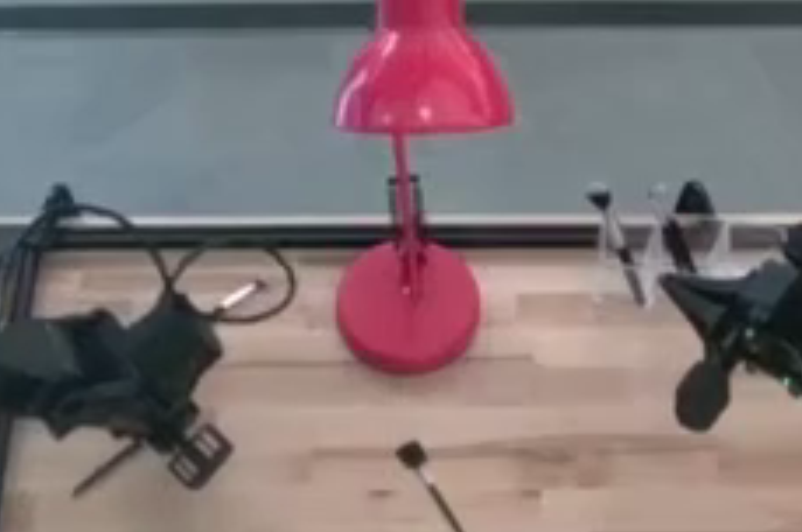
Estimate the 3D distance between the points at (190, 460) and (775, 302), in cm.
52.1
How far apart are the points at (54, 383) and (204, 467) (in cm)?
20.6
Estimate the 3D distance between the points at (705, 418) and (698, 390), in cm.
3.6
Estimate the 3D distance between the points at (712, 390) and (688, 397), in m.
0.020
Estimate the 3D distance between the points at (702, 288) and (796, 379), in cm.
11.0
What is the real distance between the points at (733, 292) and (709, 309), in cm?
2.4
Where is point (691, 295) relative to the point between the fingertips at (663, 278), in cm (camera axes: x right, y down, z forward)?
1.8, 1.7, -2.5
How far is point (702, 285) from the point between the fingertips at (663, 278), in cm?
3.6
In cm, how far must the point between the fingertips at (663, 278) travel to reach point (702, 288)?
3.7
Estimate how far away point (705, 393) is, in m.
0.873
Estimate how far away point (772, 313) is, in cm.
83.1
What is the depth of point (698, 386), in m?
0.872
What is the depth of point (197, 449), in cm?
101.4
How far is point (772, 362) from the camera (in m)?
0.887
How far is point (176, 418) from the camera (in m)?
1.039
